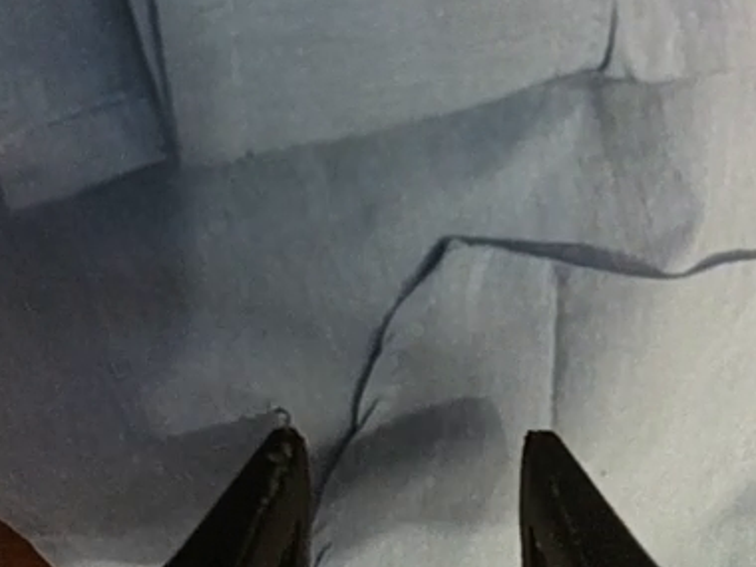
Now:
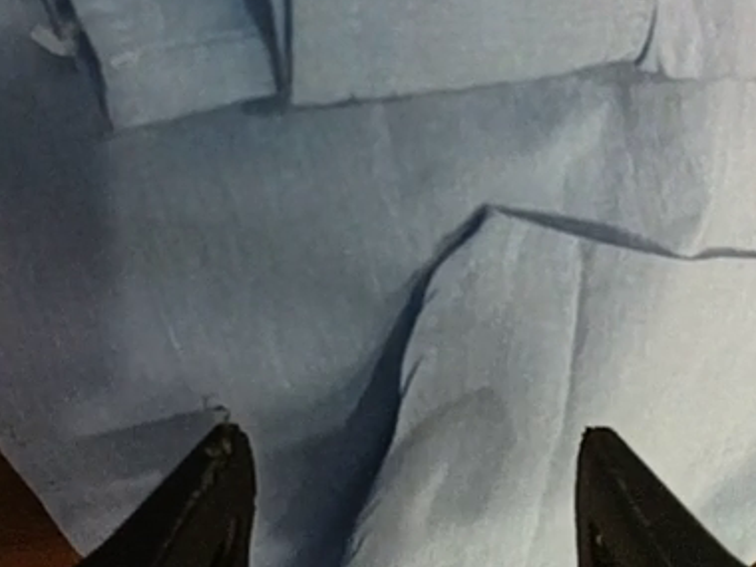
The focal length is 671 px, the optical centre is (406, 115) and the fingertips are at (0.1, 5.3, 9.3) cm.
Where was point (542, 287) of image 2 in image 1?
[512, 316]
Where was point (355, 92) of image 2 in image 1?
[251, 149]
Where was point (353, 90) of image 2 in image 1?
[248, 148]
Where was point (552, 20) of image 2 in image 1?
[480, 41]
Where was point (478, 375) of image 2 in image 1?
[446, 410]
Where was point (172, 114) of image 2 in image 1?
[65, 191]
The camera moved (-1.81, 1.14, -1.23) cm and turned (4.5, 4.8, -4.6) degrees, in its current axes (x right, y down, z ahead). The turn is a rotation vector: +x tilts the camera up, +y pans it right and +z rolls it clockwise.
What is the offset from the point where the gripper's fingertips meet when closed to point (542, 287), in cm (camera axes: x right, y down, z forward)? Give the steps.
Match in image 1: (512, 316)
Lens distortion: small
Corrected for the turn = (512, 316) rotated by (-4.5, -4.8, 4.6) degrees = (438, 379)
Shift in x = 438 − 542 = -104 px
Pixels from centre = 438 − 406 = 32 px
Depth = (focal length × move right − pixels from centre × move ahead) ÷ shift = (671 × (-1.81) − 32 × (-1.23)) ÷ (-104) = (-1214.51 − (-39.36)) ÷ (-104) = -1175.15 ÷ (-104) = 11.3 cm
Right of the camera ≈ 2.4 cm
Down from the camera ≈ 3.0 cm
Offset = (right, down, depth) − fingertips = (2.4, 3.0, 11.3) − (0.1, 5.3, 9.3) = (2.3, -2.3, 2.0) cm
Between the fingers? no
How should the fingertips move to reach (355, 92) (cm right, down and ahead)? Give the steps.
Match in image 1: (251, 149)
Lens distortion: small
Corrected for the turn = (251, 149) rotated by (-4.5, -4.8, 4.6) degrees = (185, 188)
Shift in x = 185 − 355 = -170 px
Pixels from centre = 185 − 406 = -221 px
Depth = (focal length × move right − pixels from centre × move ahead) ÷ shift = (671 × (-1.81) − (-221) × (-1.23)) ÷ (-170) = (-1214.51 − 271.83) ÷ (-170) = -1486.34 ÷ (-170) = 8.7 cm
Right of the camera = (x − centre x) × depth ÷ focal length = (355 − 406) × 8.7 ÷ 671 = -0.7 cm
Down from the camera = (y − centre y) × depth ÷ focal length = (92 − 115) × 8.7 ÷ 671 = -0.3 cm
Offset = (right, down, depth) − fingertips = (-0.7, -0.3, 8.7) − (0.1, 5.3, 9.3) = (-0.8, -5.6, -0.6) cm
Between the fingers? no
